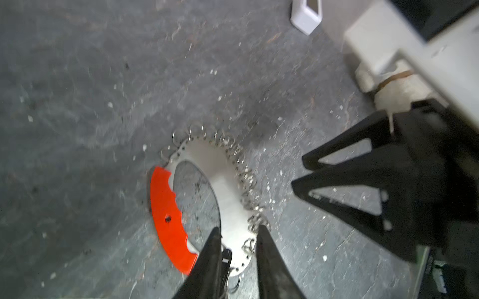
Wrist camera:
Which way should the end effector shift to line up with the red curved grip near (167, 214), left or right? Left
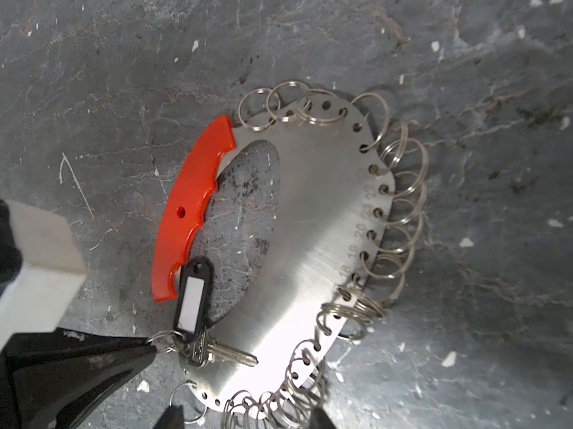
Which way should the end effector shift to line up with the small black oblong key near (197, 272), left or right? Left
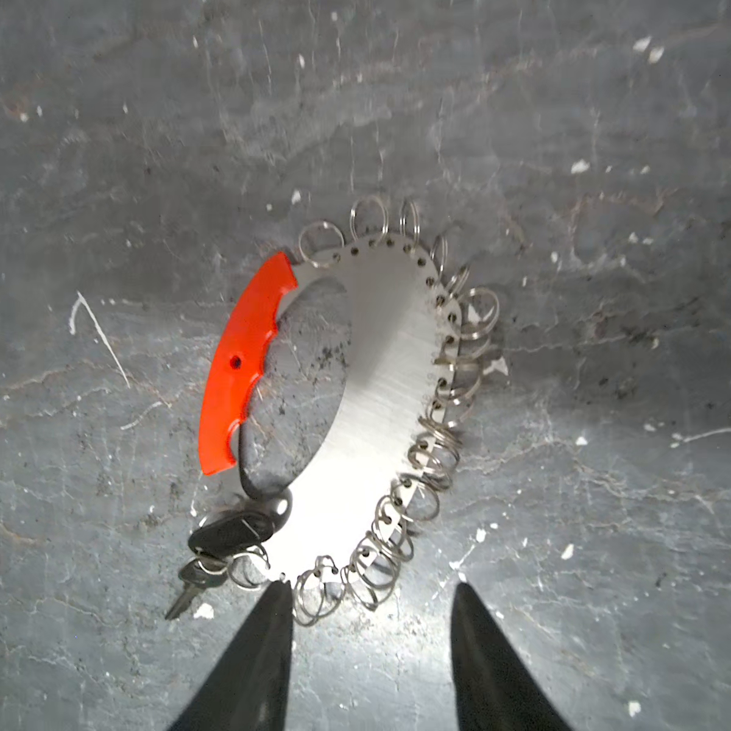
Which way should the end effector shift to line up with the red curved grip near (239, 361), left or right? Left
